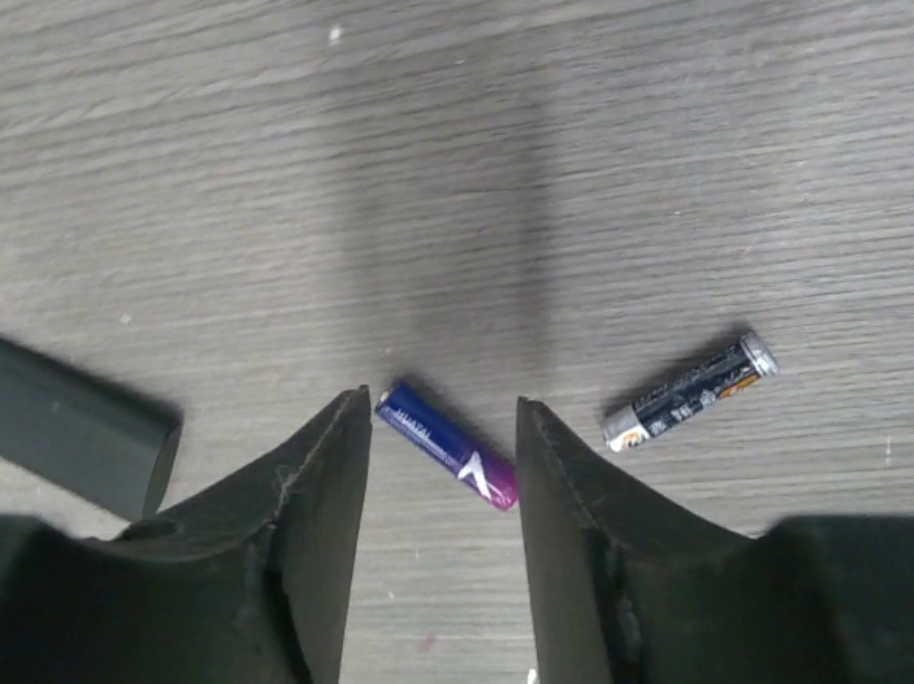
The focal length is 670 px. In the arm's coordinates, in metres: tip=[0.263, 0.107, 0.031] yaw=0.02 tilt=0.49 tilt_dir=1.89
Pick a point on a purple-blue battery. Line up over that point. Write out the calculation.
Purple-blue battery: pixel (470, 462)
Spot straight below the gripper: (454, 367)
Offset right in the picture ≈ 0.006 m
Offset up in the picture ≈ -0.024 m
Picture right, in the arm's axes = (cos(yaw), sin(yaw)) = (cos(0.02), sin(0.02)) = (1.000, 0.020)
Picture up, in the arm's axes = (-sin(yaw), cos(yaw)) = (-0.020, 1.000)
Move = offset right × picture right + offset up × picture up = 0.006 × (1.000, 0.020) + (-0.024) × (-0.020, 1.000) = (0.006, -0.024) m
Target = tip + move = (0.263, 0.107) + (0.006, -0.024) = (0.269, 0.083) m
Length of the move = √(0.006² + (-0.024)²) = 0.025 m
Lined up already (within 0.02 m)? 0.025 ≥ 0.02, so no
